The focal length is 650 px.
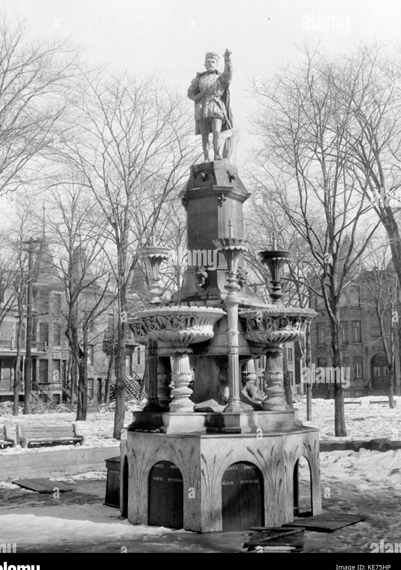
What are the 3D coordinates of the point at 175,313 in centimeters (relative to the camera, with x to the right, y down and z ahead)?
(-40, 45, 1033)

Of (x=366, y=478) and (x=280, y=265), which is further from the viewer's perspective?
(x=366, y=478)

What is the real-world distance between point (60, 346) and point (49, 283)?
22.2 ft

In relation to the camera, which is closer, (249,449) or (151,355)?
(249,449)

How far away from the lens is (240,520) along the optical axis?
9.88 m

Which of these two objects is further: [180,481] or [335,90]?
[335,90]

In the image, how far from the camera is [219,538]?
9269mm

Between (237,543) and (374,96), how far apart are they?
45.9ft

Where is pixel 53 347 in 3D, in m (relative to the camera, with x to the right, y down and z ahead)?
(-11.70, 4.97, 51.46)

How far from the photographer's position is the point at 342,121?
63.3ft

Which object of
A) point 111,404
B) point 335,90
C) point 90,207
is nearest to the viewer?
point 335,90

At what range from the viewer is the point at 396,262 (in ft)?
61.0

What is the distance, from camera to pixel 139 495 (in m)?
10.3

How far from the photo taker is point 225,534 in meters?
9.49

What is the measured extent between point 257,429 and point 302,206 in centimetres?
1333

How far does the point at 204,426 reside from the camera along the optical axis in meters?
10.4

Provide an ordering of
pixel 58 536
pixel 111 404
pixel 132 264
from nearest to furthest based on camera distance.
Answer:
1. pixel 58 536
2. pixel 132 264
3. pixel 111 404

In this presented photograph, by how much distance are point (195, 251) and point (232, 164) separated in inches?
74.3

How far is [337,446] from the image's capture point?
17.4 m

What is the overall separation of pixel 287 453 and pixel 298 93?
12842 millimetres

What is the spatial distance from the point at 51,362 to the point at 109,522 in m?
42.1

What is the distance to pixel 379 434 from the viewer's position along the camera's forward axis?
21.9 metres
